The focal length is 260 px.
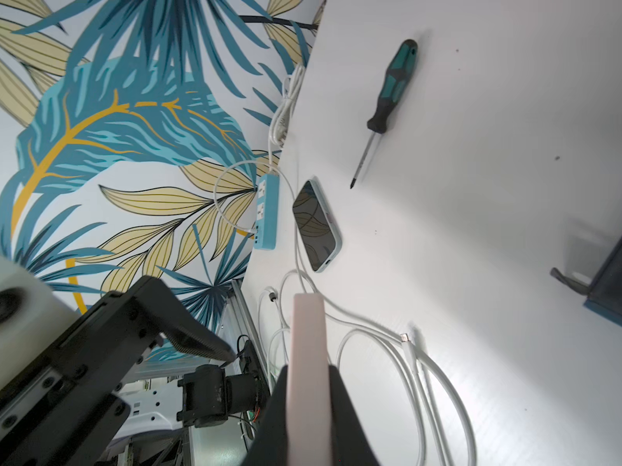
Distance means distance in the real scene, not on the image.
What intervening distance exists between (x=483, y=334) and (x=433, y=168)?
0.512ft

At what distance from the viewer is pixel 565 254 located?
18.9 cm

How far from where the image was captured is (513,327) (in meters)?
0.21

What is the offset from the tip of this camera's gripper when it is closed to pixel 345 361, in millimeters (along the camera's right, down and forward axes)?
(47, 112, 260)

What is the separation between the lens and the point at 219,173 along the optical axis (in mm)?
638

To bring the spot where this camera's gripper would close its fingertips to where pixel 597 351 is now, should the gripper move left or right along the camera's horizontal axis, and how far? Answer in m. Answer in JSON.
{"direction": "right", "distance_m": 0.185}

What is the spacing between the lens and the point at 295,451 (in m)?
0.07

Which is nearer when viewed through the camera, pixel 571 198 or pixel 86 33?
pixel 571 198

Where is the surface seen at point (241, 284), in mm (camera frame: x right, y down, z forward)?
(-205, 140, 773)

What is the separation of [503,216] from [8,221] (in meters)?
0.79

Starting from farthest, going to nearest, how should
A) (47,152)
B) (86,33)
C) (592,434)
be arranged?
(47,152) > (86,33) > (592,434)

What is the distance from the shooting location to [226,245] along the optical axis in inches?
28.66

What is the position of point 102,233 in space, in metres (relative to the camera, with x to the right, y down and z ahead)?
(-0.461, 0.002, 0.574)

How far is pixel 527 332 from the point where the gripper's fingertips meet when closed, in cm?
19.7

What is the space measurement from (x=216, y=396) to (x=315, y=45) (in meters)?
0.65

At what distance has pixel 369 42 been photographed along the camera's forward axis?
39.3 centimetres

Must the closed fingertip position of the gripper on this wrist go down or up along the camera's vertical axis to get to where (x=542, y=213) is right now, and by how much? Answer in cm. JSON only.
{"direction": "up", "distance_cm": 6.3}

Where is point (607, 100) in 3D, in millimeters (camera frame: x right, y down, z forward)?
(204, -85, 181)

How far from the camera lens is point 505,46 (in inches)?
9.35

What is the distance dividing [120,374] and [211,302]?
23.49 inches

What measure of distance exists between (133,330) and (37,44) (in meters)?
0.51

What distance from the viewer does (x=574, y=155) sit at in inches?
7.53

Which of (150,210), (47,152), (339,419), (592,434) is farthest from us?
(150,210)

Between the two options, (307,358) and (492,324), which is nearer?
(307,358)

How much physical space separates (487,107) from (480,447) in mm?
275

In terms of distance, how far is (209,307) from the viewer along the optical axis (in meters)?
0.79

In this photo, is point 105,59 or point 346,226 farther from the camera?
point 105,59
